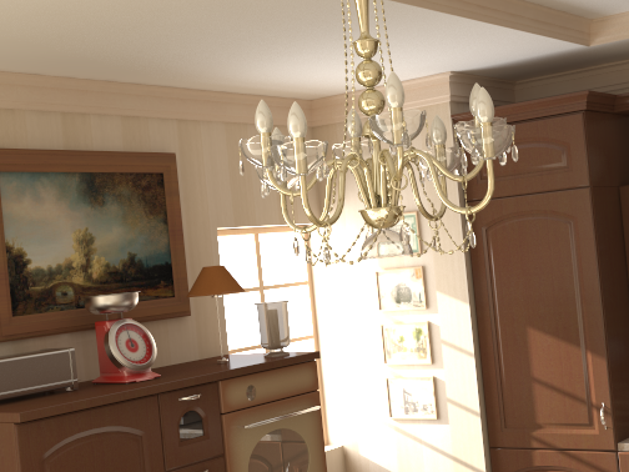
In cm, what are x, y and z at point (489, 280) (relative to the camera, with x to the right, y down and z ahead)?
(79, 20, 495)

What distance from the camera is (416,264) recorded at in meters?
5.14

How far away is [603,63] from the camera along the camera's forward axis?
5.13 m

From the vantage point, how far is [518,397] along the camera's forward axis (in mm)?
4889

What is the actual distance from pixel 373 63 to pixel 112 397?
1.95 m

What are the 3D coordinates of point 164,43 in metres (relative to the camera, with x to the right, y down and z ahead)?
(-0.51, -0.65, 3.75)

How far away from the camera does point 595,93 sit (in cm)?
465

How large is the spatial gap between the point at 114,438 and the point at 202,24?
4.54 feet

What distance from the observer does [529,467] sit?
192 inches

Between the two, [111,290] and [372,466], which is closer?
[111,290]

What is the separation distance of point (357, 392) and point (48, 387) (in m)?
1.98

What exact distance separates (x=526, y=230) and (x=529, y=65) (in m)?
0.76

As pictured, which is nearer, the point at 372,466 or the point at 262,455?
the point at 262,455

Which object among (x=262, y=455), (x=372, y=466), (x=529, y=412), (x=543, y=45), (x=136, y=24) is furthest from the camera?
(x=372, y=466)

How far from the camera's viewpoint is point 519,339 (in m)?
4.87

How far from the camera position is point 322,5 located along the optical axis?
3.42m

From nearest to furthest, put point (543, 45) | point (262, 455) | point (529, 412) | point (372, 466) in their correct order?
point (262, 455) < point (543, 45) < point (529, 412) < point (372, 466)

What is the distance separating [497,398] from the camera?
4946mm

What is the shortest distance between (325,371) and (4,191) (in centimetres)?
209

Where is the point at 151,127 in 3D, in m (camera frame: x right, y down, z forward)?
(-0.67, -0.45, 4.59)

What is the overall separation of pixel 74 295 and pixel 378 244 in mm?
2374

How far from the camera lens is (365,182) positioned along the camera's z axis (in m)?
2.08

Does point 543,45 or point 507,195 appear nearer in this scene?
point 543,45
